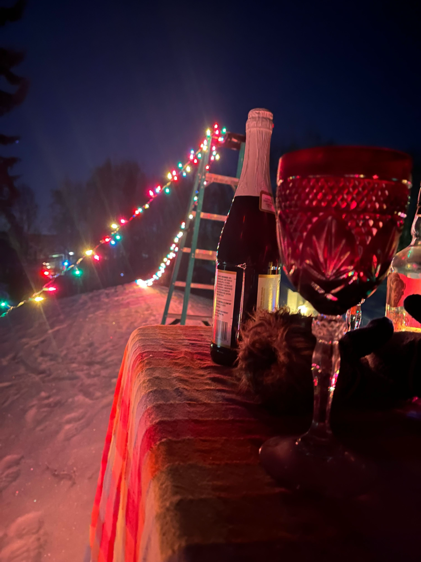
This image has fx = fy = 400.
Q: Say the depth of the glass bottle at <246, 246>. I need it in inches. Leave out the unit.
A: 19.0
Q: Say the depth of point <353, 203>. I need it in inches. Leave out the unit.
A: 12.4
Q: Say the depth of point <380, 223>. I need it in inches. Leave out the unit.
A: 12.5
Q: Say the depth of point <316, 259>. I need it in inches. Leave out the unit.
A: 12.9
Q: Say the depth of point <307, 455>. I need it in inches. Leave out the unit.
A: 12.6
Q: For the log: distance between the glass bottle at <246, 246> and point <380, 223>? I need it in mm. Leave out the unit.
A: 188
